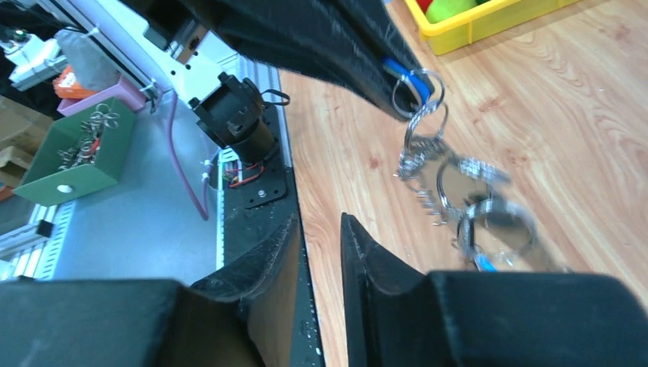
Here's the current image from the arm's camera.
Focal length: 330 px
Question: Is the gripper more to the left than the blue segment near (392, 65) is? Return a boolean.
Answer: true

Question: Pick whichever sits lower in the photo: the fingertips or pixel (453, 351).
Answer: pixel (453, 351)

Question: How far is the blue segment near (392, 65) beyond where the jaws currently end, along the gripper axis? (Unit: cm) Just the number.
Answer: 1.6

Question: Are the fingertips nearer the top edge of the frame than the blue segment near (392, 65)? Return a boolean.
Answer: false

